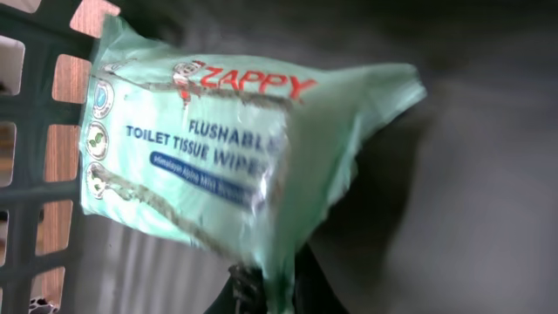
Relative to the jaws, the side-to-side position of the packet near <223, 135> is 1.5 centimetres left.
From the viewpoint of this photo, the packet near <223, 135> is 8.0 centimetres away.
